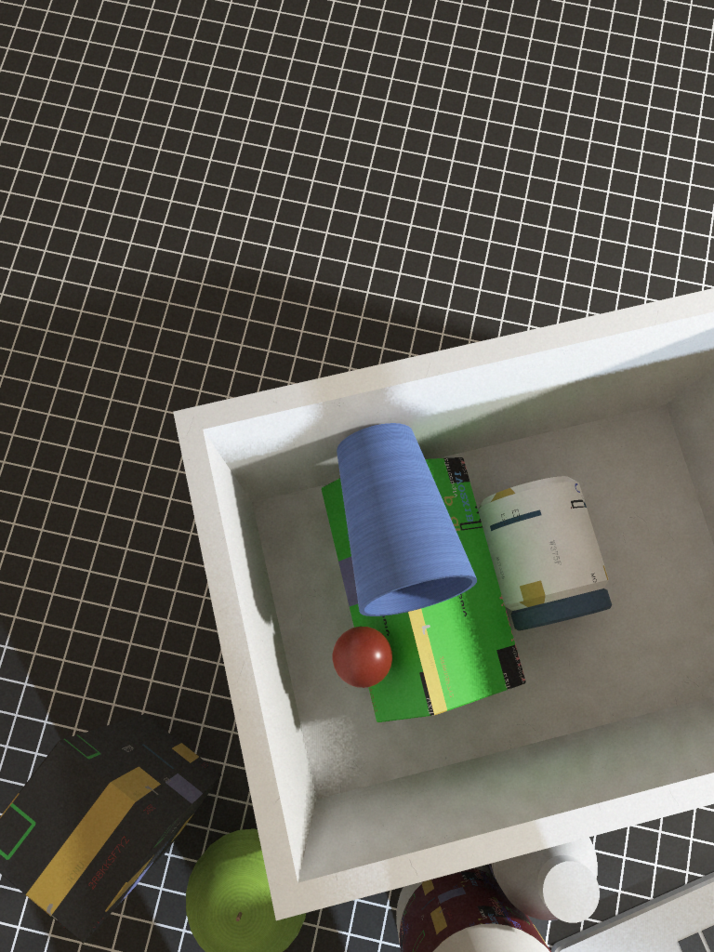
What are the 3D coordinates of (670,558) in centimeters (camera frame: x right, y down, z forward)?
(25.1, 6.6, 63.3)

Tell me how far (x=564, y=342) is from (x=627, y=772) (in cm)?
24.1

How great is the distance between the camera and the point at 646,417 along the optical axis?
0.658 meters

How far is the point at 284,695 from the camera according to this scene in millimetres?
528

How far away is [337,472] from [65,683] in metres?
0.267

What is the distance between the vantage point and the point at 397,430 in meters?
0.496

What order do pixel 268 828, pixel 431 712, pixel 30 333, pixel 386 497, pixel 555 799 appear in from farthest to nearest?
1. pixel 30 333
2. pixel 431 712
3. pixel 386 497
4. pixel 555 799
5. pixel 268 828

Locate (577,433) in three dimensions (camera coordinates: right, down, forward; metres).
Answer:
(0.183, -0.035, 0.655)

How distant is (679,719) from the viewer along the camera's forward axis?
21.80 inches

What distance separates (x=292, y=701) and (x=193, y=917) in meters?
0.150

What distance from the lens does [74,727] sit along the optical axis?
0.605 meters

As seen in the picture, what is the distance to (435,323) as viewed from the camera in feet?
2.224

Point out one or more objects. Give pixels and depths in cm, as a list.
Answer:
- box (99, 818): 42.0 cm
- ball (362, 656): 50.8 cm

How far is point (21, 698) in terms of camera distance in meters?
0.610

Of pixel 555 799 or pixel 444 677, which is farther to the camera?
pixel 444 677

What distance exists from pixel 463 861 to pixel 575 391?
31.0cm

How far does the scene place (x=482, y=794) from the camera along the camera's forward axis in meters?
0.472

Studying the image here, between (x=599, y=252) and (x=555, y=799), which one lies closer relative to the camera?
(x=555, y=799)
